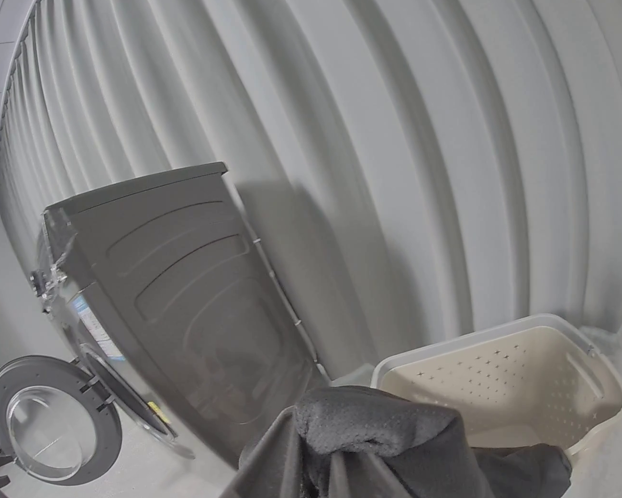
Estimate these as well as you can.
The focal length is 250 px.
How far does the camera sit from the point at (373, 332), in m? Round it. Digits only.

0.73

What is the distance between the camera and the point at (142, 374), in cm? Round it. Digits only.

29

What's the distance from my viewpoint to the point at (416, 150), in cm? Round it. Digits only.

53

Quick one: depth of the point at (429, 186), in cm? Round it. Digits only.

55

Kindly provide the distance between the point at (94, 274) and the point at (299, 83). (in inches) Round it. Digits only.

24

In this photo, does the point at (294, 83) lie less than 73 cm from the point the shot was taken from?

Yes.

